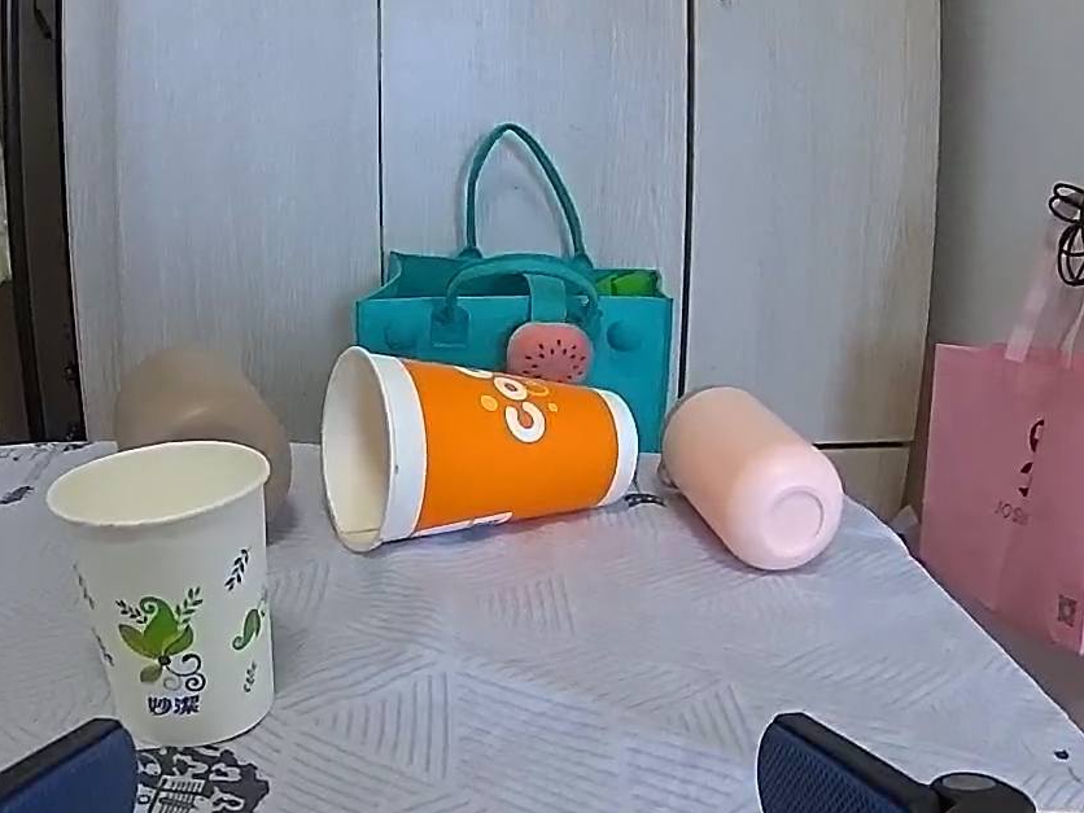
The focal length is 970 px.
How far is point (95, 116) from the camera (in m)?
0.963
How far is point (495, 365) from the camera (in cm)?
90.2
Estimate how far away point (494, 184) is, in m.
1.035
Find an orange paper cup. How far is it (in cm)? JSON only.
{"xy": [479, 447], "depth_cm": 41.8}
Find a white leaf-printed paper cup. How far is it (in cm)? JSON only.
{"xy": [170, 590], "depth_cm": 26.2}
